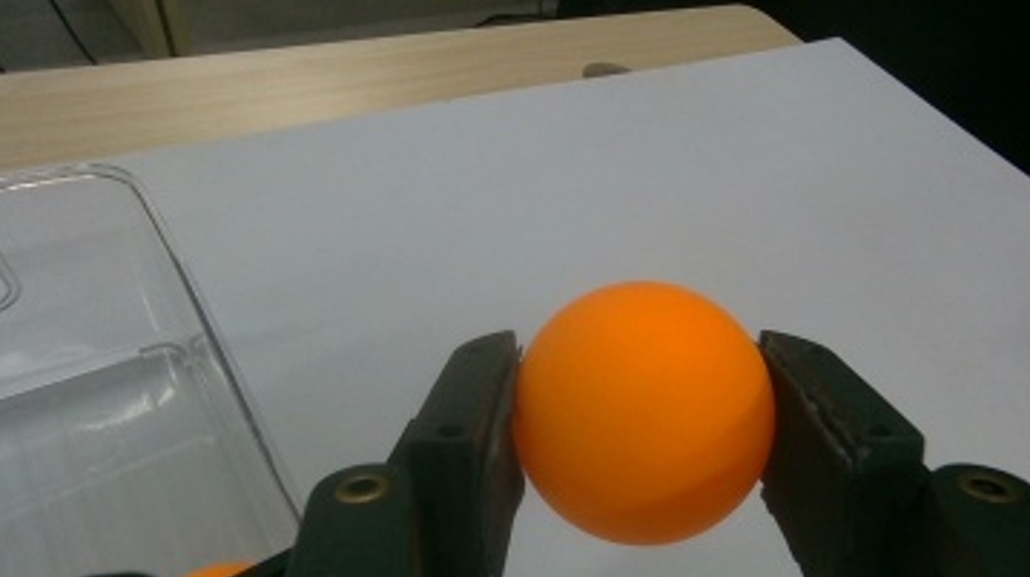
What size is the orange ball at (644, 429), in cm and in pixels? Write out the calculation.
True size ≈ 3.4 cm
Edge pixels: (644, 282), (644, 543)
Apparent size = 543 - 282 = 261 px
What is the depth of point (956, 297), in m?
0.36
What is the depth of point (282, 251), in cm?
25.8
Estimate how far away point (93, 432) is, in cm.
19.6
